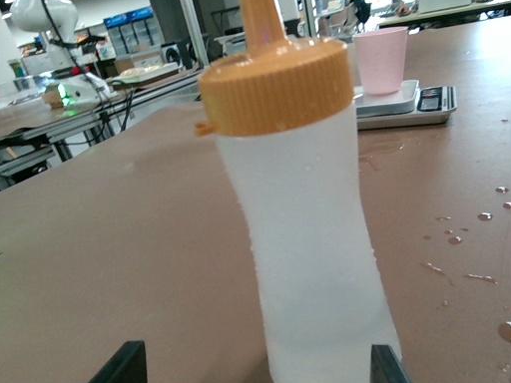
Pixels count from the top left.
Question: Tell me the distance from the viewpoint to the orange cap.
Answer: 112 mm

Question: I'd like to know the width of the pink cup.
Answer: 65 mm

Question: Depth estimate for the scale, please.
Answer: 523 mm

